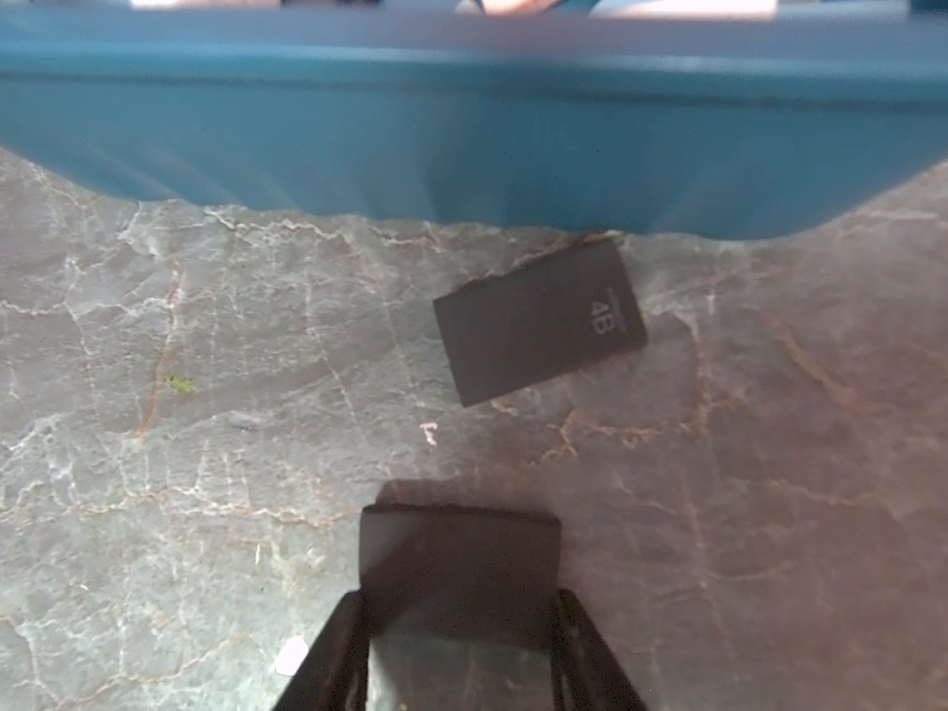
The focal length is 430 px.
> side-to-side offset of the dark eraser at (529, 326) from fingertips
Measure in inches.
0.6 inches right
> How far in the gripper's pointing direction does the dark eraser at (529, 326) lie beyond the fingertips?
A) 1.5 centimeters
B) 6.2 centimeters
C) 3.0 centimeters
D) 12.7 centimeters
C)
